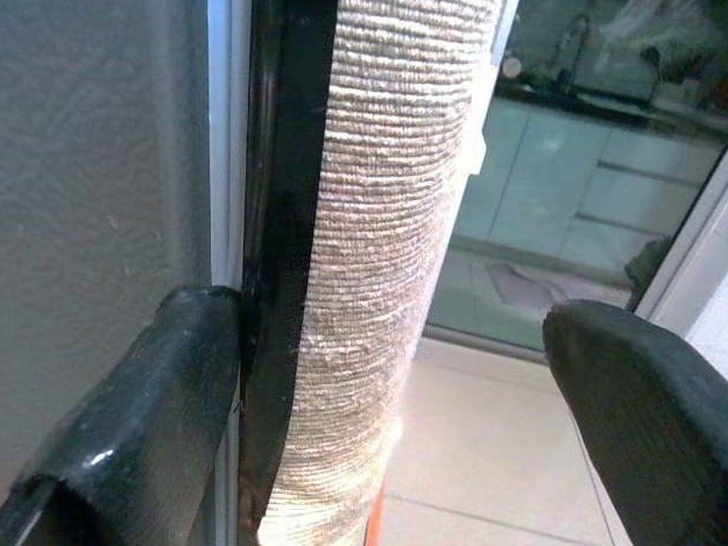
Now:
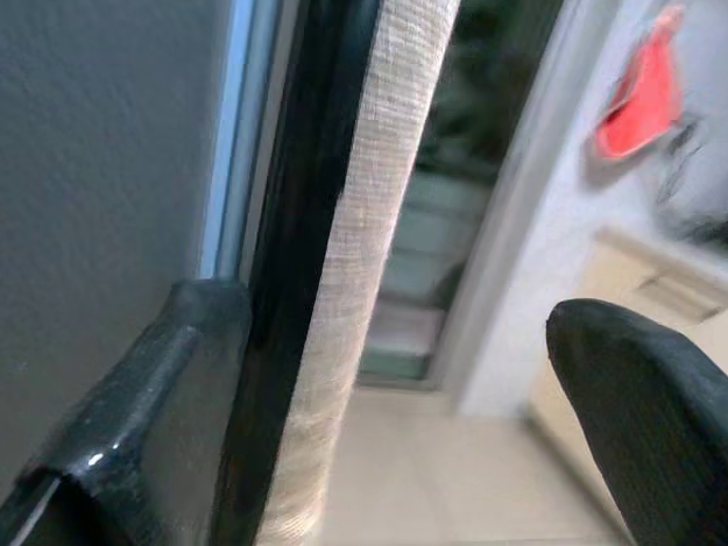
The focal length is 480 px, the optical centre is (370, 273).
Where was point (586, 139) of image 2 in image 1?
out of view
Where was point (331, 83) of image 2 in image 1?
moved
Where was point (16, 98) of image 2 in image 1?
out of view
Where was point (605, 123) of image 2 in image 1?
out of view
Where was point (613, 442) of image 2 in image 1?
on the gripper
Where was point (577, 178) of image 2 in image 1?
out of view
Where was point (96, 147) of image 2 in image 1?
out of view
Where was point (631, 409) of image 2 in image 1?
on the gripper
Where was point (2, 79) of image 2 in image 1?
out of view
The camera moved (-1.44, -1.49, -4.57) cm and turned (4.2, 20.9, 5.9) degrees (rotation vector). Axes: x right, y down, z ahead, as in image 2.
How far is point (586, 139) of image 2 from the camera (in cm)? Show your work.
Same point in image 1: out of view, so can't triangulate
Depth: about 104.6 cm
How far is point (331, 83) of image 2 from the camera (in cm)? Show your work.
Same point in image 1: it moved, so can't triangulate
Depth: about 8.3 cm
